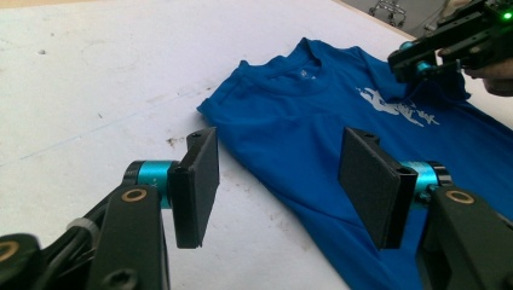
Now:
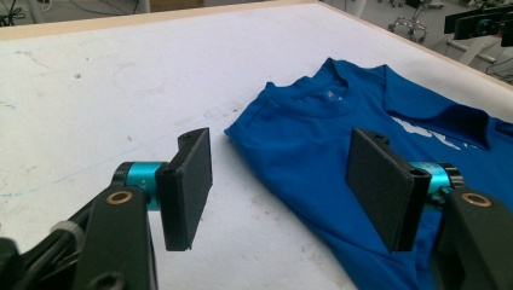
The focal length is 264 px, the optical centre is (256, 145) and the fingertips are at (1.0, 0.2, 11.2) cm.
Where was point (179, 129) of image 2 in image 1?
[152, 107]
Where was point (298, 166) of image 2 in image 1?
[269, 141]
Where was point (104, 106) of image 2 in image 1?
[72, 84]
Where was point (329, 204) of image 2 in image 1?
[298, 176]
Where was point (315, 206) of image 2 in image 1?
[283, 177]
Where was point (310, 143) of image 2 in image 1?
[282, 119]
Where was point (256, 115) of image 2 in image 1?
[230, 92]
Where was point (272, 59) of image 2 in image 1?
[247, 38]
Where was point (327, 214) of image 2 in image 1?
[295, 185]
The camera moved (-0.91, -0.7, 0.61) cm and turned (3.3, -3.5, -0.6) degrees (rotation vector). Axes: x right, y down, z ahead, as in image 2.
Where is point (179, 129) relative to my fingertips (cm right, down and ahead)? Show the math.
In image 1: (152, 107)
Lens distortion: small
With the camera's turn undone = (152, 107) rotated by (-3.3, 3.5, 0.6) degrees = (171, 122)
Disparity in x = 171 - 179 = -8 px, too small to triangulate
Estimated depth ≈ 21.9 cm
Right of the camera = (x - centre x) × depth / focal length = (179 - 256) × 21.9 / 264 = -6.4 cm
Down from the camera = (y - centre y) × depth / focal length = (129 - 145) × 21.9 / 264 = -1.3 cm
From the fingertips = (right, down, depth) - fingertips = (-6.4, -1.3, 21.9) - (1.0, 0.2, 11.2) = (-7.4, -1.5, 10.7) cm
Between the fingers? no
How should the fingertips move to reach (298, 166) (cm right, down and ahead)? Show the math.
In image 1: (269, 141)
Lens distortion: small
With the camera's turn undone = (269, 141) rotated by (-3.3, 3.5, 0.6) degrees = (285, 156)
Disparity in x = 285 - 298 = -13 px
Pixels from centre = 285 - 256 = 29 px
Depth = (focal length × move right - pixels from centre × move ahead) / disparity = (264 × (-0.91) - 29 × 0.61) / (-13) = (-240.24 - 17.69) / (-13) = -257.93 / (-13) = 19.8 cm
Right of the camera = (x - centre x) × depth / focal length = (298 - 256) × 19.8 / 264 = 3.1 cm
Down from the camera = (y - centre y) × depth / focal length = (166 - 145) × 19.8 / 264 = 1.6 cm
From the fingertips = (right, down, depth) - fingertips = (3.1, 1.6, 19.8) - (1.0, 0.2, 11.2) = (2.1, 1.4, 8.6) cm
Between the fingers? no
